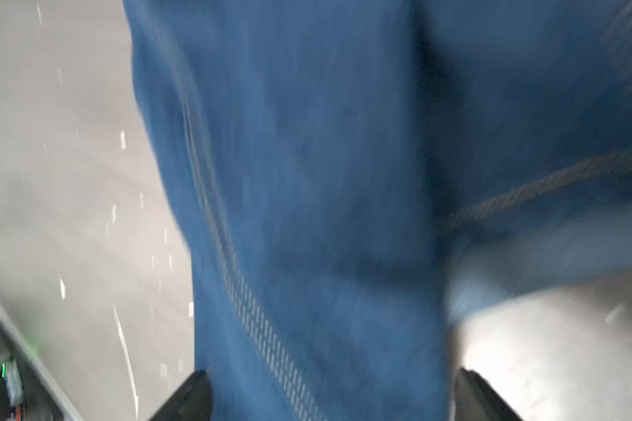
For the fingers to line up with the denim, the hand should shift 3 inches to the right.
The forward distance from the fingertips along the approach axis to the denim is 2 inches.
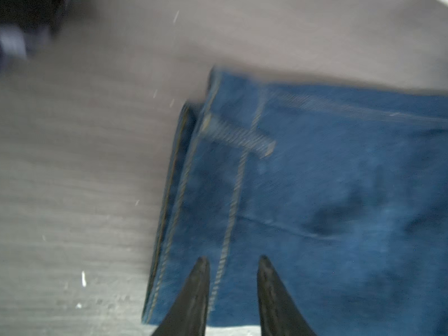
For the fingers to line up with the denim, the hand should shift 4 inches to the right.
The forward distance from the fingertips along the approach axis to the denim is 3 inches.
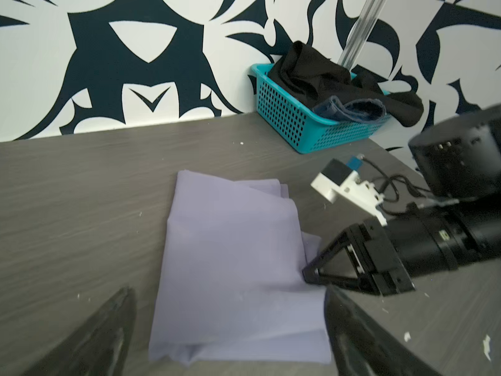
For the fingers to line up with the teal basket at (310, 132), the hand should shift 7 inches to the right.
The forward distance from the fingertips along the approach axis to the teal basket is 14 inches.
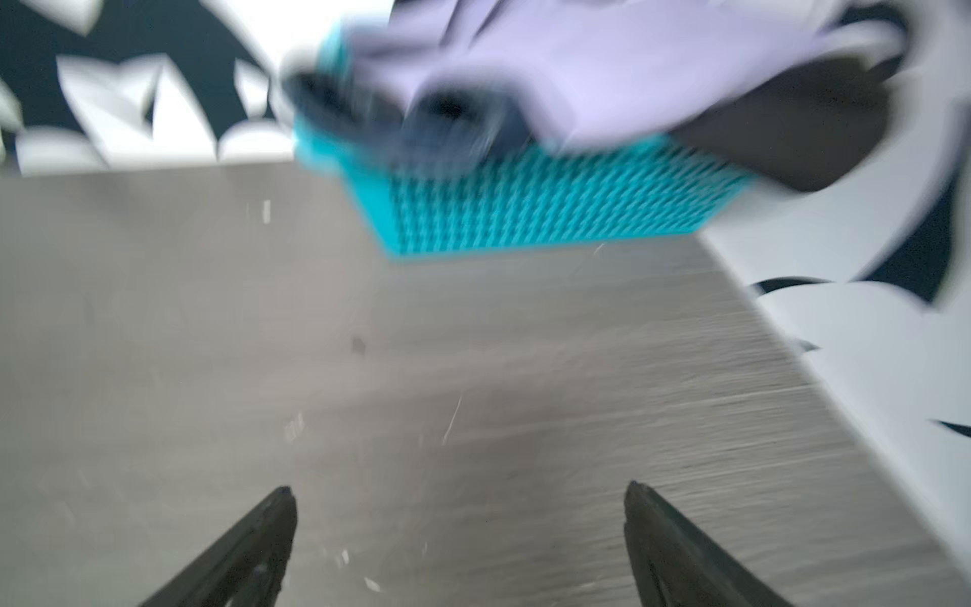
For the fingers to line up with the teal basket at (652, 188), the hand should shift 5 inches to the right.
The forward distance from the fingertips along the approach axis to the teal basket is 8 inches.
